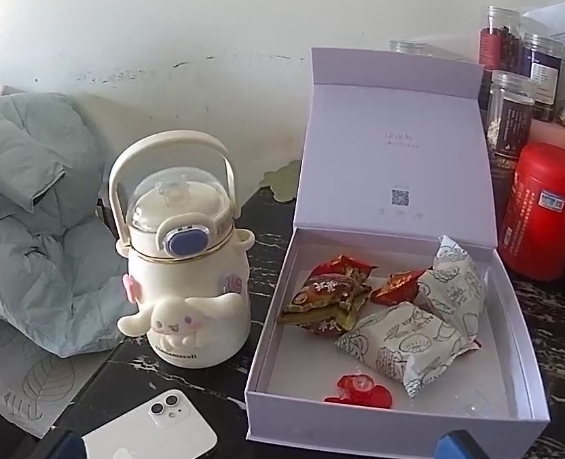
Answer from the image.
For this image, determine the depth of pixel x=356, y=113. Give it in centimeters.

51.8 centimeters.

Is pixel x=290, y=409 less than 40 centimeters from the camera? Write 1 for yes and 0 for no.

1

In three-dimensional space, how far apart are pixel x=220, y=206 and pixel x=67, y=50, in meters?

0.794 meters.

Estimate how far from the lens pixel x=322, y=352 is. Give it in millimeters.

366 millimeters.

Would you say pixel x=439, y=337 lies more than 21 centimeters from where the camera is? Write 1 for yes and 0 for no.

1

